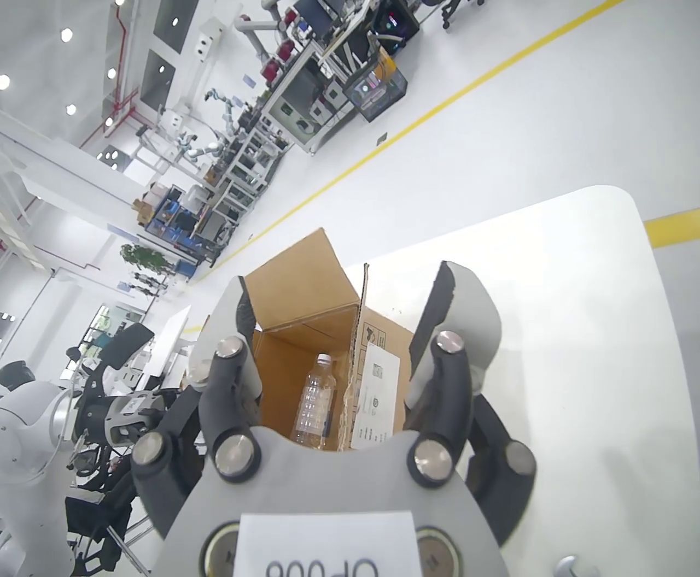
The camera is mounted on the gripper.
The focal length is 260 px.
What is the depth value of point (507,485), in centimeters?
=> 6.3cm
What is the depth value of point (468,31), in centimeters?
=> 216.5cm
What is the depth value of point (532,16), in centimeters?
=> 161.7cm
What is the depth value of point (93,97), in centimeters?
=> 480.8cm
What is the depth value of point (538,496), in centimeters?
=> 25.6cm
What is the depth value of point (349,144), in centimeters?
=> 290.2cm
